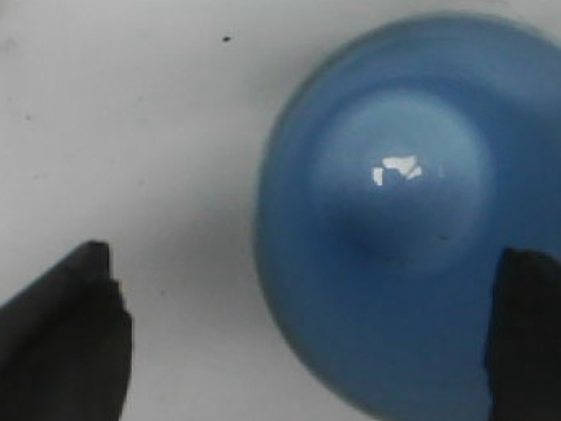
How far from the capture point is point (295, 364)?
9.06 inches

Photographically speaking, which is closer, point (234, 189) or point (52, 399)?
point (52, 399)

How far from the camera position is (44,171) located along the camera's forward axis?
22.6cm

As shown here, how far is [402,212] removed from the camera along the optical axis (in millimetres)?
221

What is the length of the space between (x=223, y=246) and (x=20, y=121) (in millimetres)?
66

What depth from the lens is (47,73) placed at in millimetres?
224

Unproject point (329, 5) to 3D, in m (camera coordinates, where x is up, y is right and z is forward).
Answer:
(0.058, 0.014, 0.222)

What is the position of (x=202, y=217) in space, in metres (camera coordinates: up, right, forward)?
(-0.002, -0.022, 0.227)

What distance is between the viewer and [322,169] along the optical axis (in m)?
0.22

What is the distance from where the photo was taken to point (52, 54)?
0.22 m

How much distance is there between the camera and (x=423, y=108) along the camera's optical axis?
0.22 metres

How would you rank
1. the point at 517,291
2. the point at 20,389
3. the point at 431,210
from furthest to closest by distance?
1. the point at 431,210
2. the point at 517,291
3. the point at 20,389

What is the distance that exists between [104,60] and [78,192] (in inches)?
1.48

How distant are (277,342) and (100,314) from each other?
0.409ft

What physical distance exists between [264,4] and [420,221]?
75mm

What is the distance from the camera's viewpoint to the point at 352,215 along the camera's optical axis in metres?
0.22

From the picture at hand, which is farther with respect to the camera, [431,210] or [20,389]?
[431,210]

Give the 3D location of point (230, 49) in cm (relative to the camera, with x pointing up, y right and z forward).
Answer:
(4.5, -1.4, 22.3)

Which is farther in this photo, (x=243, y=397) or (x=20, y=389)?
(x=243, y=397)

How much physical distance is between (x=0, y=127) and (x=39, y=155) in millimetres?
13

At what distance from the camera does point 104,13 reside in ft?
0.73

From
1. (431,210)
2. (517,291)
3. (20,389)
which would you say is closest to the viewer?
(20,389)

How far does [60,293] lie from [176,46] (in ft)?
0.43
